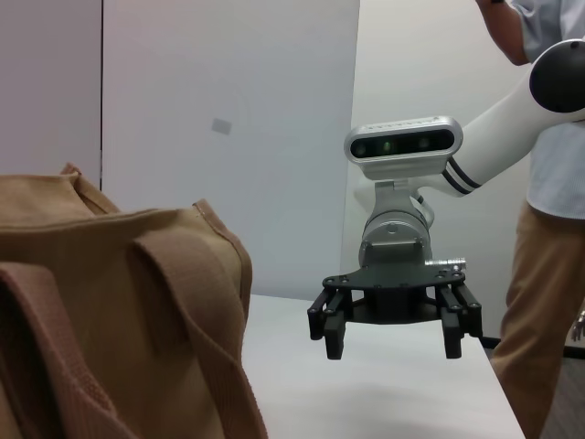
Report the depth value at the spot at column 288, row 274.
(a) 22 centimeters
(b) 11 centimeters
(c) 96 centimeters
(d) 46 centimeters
(c)
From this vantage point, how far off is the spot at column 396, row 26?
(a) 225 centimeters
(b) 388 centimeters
(a)
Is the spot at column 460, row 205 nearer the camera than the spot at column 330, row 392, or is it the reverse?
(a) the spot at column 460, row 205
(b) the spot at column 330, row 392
(b)
